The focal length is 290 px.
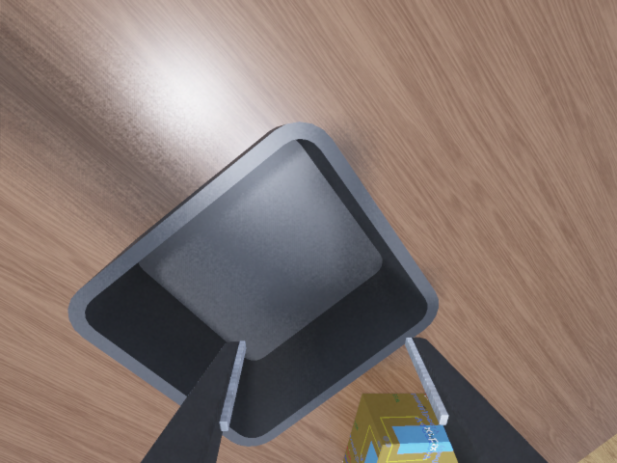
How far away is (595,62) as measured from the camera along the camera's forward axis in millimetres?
239

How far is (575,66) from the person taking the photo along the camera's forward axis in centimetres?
23.7

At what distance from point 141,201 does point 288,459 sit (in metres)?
0.311

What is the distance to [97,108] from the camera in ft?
0.632

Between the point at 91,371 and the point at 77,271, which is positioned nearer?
the point at 77,271

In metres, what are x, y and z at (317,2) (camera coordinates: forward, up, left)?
(0.194, 0.151, -0.006)

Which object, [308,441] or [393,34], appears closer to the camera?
[393,34]

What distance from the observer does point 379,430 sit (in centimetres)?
27.2

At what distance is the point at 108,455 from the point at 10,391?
10.6 centimetres

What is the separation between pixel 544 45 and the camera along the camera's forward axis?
0.748 feet

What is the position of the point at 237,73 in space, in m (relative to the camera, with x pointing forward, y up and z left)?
(0.200, 0.107, 0.048)

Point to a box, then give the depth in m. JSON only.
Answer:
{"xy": [397, 431], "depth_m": 0.274}

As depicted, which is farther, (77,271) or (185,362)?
(77,271)

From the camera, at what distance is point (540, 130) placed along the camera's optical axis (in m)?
0.250

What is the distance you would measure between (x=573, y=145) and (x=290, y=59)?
10.05 inches

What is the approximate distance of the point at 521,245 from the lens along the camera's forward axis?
0.285 metres

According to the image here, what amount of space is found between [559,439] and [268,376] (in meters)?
0.432

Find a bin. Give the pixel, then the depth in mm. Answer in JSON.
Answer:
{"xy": [262, 285], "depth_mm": 249}

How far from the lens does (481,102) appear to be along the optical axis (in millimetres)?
234
